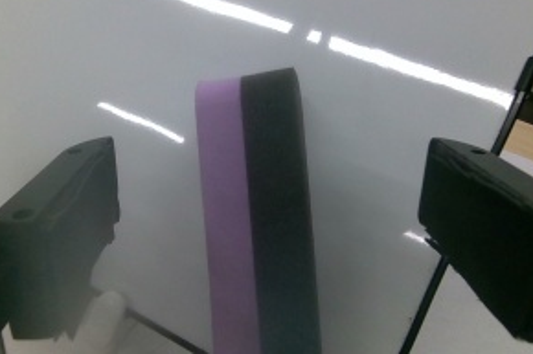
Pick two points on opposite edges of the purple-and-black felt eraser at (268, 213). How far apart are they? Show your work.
Physical size: about 2.9 cm
Edges: (204, 218), (310, 210)
Size in the image = sqrt((310 - 204)^2 + (218 - 210)^2) = 106 px
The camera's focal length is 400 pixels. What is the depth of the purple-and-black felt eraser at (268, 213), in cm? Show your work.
Distance = focal length * physical size / size in the image = 400 * 2.9 / 106 = 10.9 cm
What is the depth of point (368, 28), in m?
0.15
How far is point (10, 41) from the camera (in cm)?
17.8
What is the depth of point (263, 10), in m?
0.15
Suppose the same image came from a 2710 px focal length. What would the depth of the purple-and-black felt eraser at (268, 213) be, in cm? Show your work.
Distance = focal length * physical size / size in the image = 2710 * 2.9 / 106 = 74.1 cm
